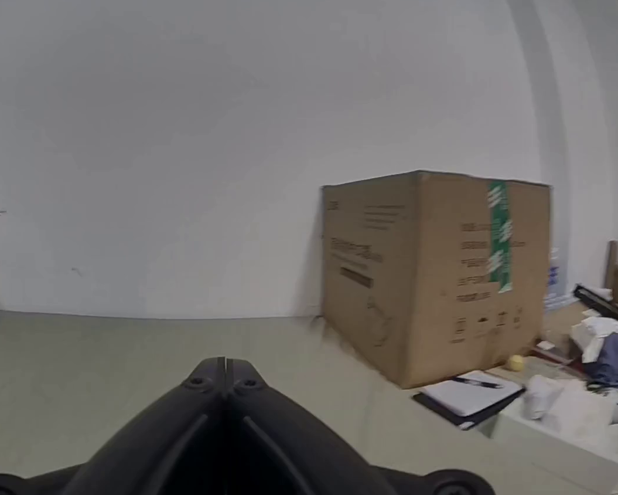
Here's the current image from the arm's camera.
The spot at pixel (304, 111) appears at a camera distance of 1206 mm.
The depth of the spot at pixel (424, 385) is 747 mm.
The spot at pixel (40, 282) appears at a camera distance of 943 mm.
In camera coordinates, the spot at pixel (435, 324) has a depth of 739 mm.
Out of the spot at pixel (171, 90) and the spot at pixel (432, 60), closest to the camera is the spot at pixel (171, 90).
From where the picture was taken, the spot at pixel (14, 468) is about 285 mm away.
